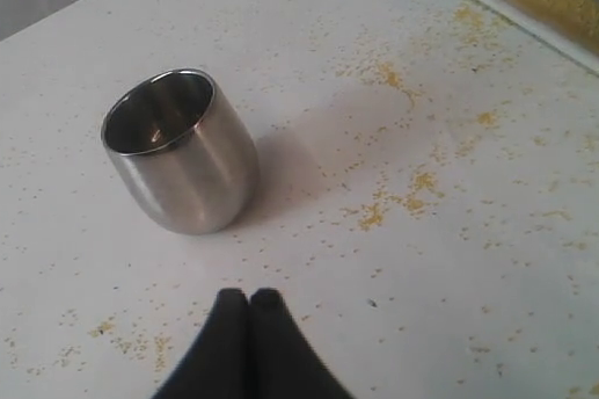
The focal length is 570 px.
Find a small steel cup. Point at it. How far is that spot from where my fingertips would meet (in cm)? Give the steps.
Where the fingertips would meet: at (248, 330), depth ~ 12.0 cm
Small steel cup: at (179, 145), depth ~ 27.8 cm
Ahead = object depth - fingertip depth = 27.8 - 12.0 = 15.8 cm
Right of the fingertips ~ -3.2 cm
Down from the fingertips ~ -4.8 cm
Straight-line distance = sqrt(ahead**2 + right**2 + down**2) = sqrt(15.8**2 + (-3.2)**2 + (-4.8)**2) = 16.8 cm
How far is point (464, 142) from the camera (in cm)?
30.9
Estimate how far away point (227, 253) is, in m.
0.32
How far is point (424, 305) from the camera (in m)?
0.25
